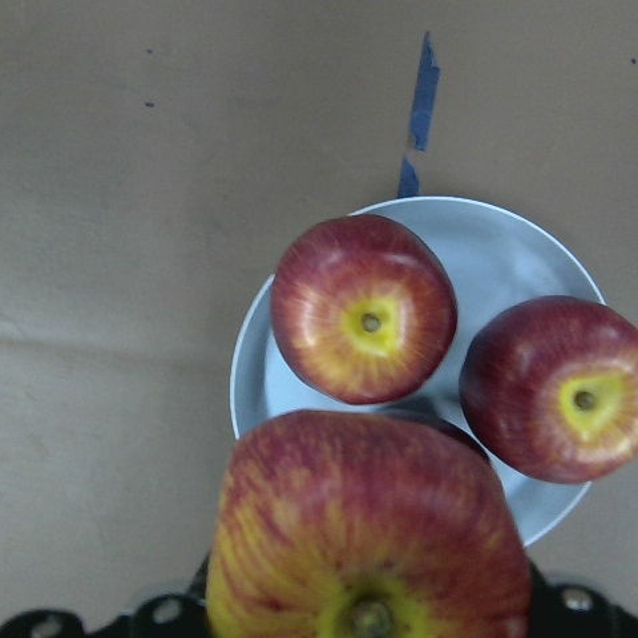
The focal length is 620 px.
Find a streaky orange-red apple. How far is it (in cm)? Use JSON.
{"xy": [367, 525], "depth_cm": 10.0}
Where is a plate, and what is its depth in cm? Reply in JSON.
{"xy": [503, 262], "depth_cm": 29.5}
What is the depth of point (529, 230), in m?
0.282
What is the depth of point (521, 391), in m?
0.240
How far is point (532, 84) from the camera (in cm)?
28.7
